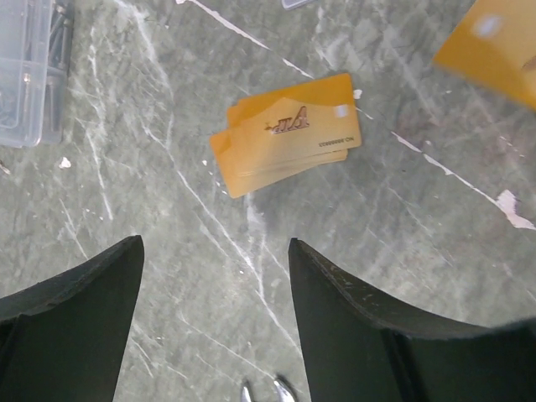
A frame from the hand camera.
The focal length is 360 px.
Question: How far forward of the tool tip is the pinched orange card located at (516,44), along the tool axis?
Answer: 7.5 centimeters

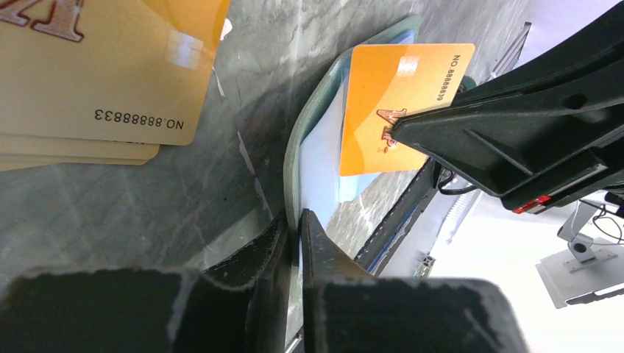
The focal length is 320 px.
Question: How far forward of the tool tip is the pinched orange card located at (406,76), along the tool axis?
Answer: 4.9 centimeters

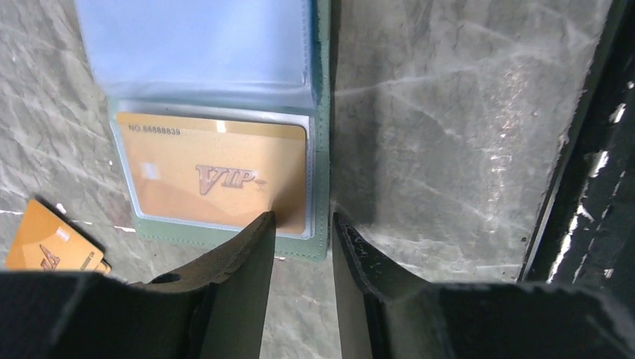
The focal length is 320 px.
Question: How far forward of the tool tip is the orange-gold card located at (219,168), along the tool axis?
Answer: 1.5 centimeters

